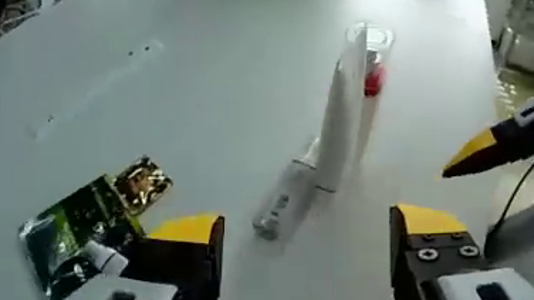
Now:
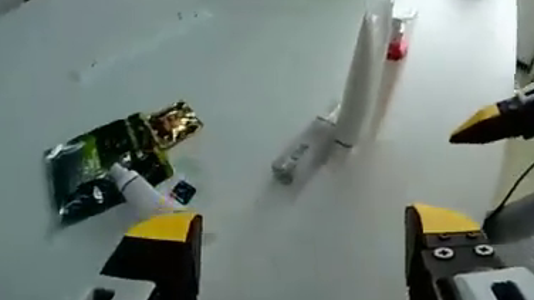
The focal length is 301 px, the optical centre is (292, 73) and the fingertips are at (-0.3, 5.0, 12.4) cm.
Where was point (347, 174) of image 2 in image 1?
[332, 219]
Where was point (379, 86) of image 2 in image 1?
[359, 125]
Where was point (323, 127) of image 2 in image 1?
[301, 171]
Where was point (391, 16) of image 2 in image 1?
[365, 49]
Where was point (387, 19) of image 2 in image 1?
[361, 54]
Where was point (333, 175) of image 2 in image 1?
[317, 222]
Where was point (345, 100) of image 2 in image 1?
[323, 141]
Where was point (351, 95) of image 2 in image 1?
[329, 136]
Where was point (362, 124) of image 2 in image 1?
[344, 166]
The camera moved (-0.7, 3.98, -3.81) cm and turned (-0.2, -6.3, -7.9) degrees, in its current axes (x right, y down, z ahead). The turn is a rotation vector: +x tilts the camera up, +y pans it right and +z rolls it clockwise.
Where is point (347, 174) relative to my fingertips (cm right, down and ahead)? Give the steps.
Same point in image 1: (332, 219)
Lens distortion: too large to triangulate
Depth by eye ~ 31.2 cm
Right of the camera ~ 5.9 cm
Down from the camera ~ 10.9 cm
Offset = (right, down, depth) - fingertips = (5.9, 10.9, 31.2) - (-0.3, 5.0, 12.4) = (6.2, 5.9, 18.8) cm
If I closed now, would that point be between the fingertips? no
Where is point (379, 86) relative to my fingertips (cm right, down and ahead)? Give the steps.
Same point in image 1: (359, 125)
Lens distortion: small
With the camera's turn undone = (359, 125) rotated by (0.2, 6.3, 7.9) degrees = (387, 137)
Disparity in y = 137 - 86 = 51 px
Pixels from centre = 137 - 73 = 64 px
Depth = (focal length * move down - pixels from centre * move ahead) / disparity = (301 * 3.98 - 64 * (-3.81)) / 51 = (1197.98 - (-243.84)) / 51 = 1441.82 / 51 = 28.3 cm
Right of the camera ~ 8.4 cm
Down from the camera ~ 1.2 cm
Offset = (right, down, depth) - fingertips = (8.4, 1.2, 28.3) - (-0.3, 5.0, 12.4) = (8.7, -3.8, 15.9) cm
If I closed now, would that point be between the fingertips? no
